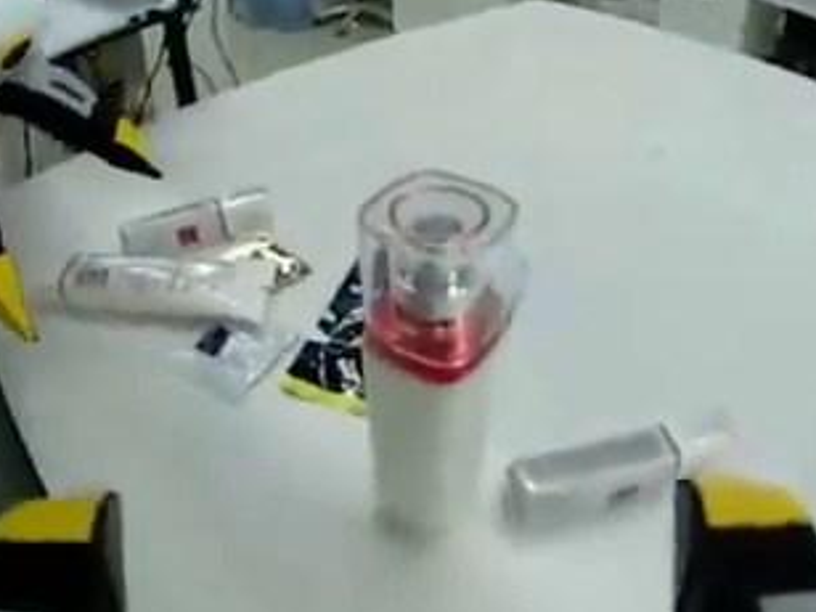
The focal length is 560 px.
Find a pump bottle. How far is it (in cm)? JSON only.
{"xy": [433, 348], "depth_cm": 16.2}
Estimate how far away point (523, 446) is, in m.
0.270
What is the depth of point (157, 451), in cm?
26.7
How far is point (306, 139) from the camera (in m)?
0.561
